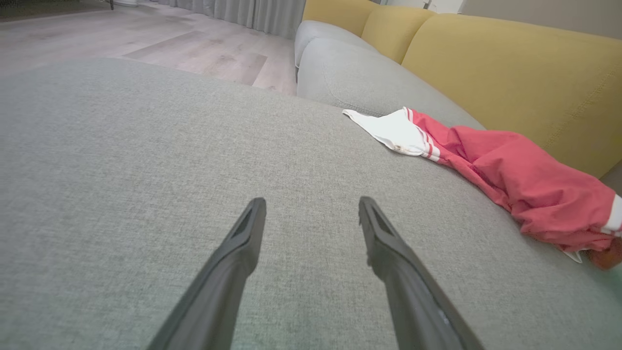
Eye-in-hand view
pixel (136, 100) camera range	0.237 meters
pixel (136, 34) or pixel (528, 280) farther away	pixel (136, 34)
distance camera to pixel (246, 321)	0.118 meters
pixel (441, 69) vs pixel (180, 49) closest	pixel (441, 69)
3D dist pixel (246, 321) to pixel (136, 100)	0.244 meters
depth at pixel (440, 66)	1.105 meters
